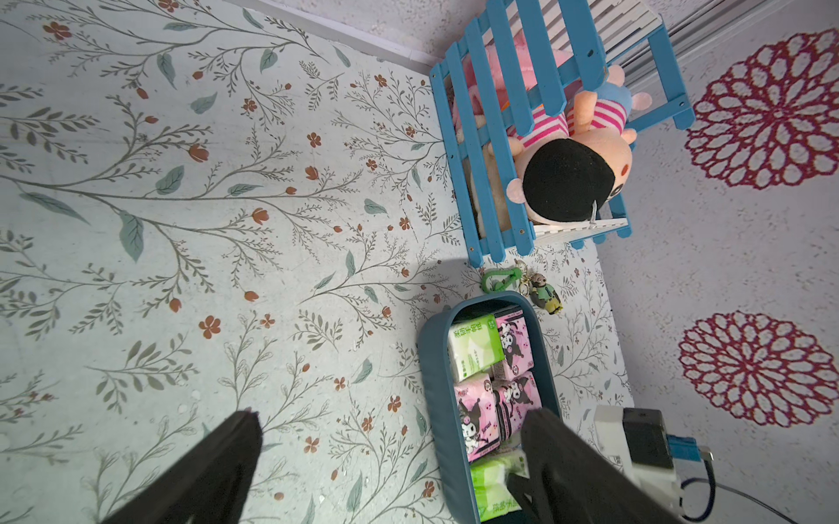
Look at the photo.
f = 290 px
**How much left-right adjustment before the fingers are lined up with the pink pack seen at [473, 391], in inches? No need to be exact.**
3 in to the right

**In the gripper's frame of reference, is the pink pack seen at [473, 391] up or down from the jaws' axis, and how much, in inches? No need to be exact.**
7 in down

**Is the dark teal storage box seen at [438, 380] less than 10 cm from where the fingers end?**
No

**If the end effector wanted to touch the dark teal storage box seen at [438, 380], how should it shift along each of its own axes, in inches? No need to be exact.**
2 in to the right / 6 in down / 6 in forward

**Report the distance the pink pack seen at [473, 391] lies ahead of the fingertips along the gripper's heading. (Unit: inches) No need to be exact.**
Approximately 6 in

